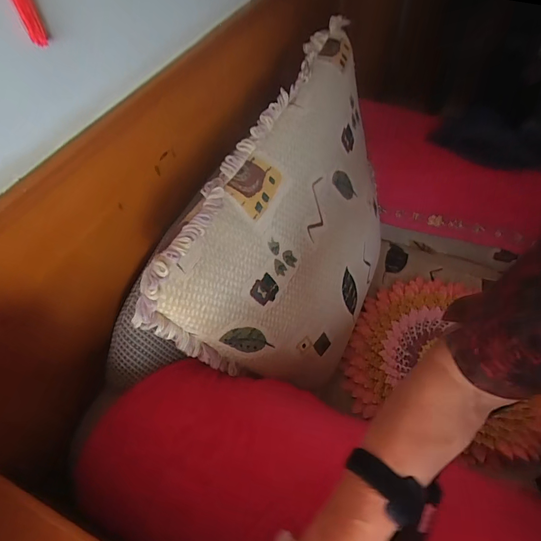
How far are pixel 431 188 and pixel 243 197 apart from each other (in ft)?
1.955

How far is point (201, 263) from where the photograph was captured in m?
0.468

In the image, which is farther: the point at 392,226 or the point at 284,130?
the point at 392,226

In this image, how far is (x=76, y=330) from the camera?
574 mm

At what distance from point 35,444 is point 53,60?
0.510 m

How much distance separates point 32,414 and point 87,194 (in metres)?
0.329

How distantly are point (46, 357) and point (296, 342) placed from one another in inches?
15.28

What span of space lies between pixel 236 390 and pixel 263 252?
21.2 cm

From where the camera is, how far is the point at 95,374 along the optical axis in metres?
0.595

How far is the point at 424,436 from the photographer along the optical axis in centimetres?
30.8

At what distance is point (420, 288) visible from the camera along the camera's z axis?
86.2 cm

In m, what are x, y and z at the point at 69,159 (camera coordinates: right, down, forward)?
(-0.261, -0.144, 0.486)

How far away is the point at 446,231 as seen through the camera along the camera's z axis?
88.8 centimetres

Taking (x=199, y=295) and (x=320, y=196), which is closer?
(x=199, y=295)

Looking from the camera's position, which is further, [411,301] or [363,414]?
[411,301]

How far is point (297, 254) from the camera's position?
0.603m

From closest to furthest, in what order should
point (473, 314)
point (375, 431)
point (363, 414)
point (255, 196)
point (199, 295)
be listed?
point (473, 314) → point (375, 431) → point (199, 295) → point (255, 196) → point (363, 414)

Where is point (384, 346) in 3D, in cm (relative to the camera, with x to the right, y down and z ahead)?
(25.1, 16.8, 80.8)

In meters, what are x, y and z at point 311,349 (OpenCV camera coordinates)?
(0.075, 0.143, 0.666)

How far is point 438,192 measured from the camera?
0.928 m

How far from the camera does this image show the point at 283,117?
58.5 centimetres

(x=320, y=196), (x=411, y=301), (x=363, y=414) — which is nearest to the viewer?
(x=320, y=196)

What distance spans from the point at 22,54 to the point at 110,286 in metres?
0.310
